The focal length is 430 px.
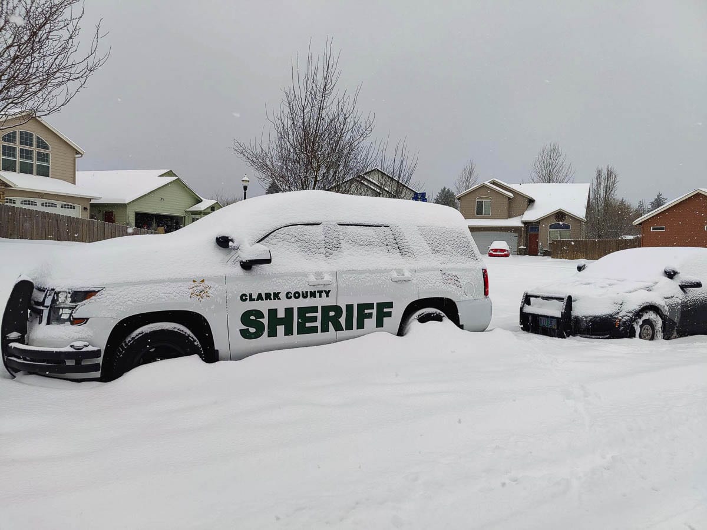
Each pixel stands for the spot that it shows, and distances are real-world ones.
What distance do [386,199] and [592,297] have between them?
3.22 meters

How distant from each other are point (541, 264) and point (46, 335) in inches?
1054

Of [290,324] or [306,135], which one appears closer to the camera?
[290,324]

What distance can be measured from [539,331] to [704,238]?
29669 millimetres

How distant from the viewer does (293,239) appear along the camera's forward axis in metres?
4.34

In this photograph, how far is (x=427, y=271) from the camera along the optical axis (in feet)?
16.3

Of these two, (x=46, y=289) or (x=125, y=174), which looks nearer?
(x=46, y=289)

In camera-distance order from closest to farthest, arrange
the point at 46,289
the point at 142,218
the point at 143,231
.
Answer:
the point at 46,289 → the point at 143,231 → the point at 142,218

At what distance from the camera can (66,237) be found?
18.6m

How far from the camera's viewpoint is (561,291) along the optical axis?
249 inches

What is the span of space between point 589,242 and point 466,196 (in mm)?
11757

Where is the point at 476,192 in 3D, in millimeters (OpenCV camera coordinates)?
(11442, -6690, 39969)

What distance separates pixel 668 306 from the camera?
6.10 m

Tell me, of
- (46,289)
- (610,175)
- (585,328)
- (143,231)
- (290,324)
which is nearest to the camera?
(46,289)

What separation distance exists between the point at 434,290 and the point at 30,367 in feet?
12.5

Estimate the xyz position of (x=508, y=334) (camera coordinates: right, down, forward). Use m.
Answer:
(1.93, 0.86, 5.36)

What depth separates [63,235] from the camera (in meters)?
18.5

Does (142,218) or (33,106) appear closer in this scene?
(33,106)

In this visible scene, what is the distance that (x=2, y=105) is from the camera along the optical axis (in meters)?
8.08

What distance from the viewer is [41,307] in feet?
11.0

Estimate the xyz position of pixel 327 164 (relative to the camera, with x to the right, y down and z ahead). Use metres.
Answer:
(-0.69, -2.67, 11.38)

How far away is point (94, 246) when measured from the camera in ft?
13.3

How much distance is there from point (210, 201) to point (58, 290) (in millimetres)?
39357
